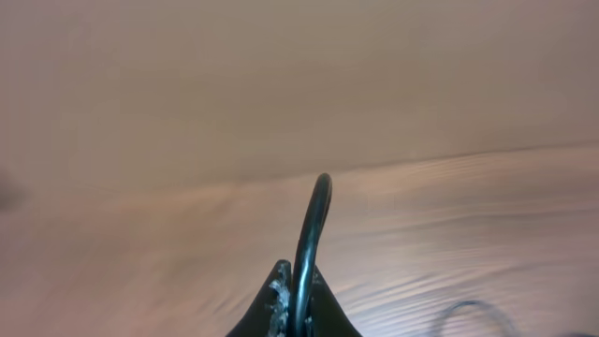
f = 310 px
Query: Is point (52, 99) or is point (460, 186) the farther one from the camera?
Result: point (460, 186)
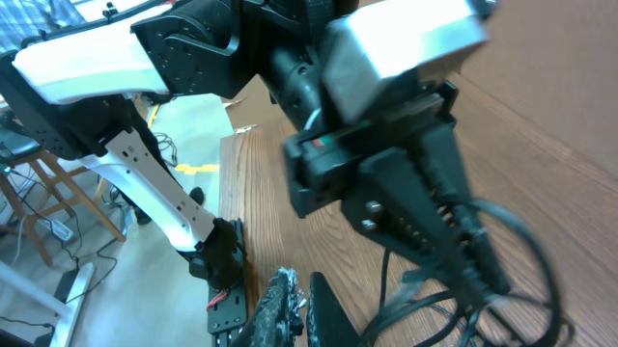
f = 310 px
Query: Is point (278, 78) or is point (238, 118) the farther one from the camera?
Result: point (238, 118)
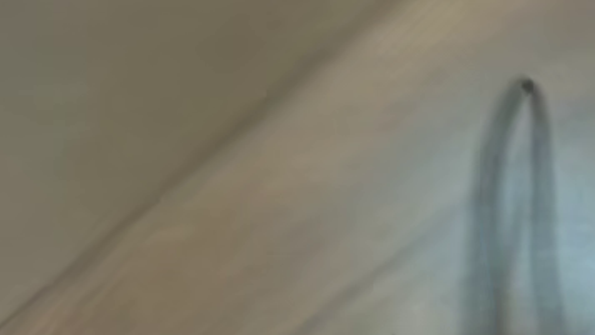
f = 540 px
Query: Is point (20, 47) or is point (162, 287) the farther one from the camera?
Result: point (162, 287)
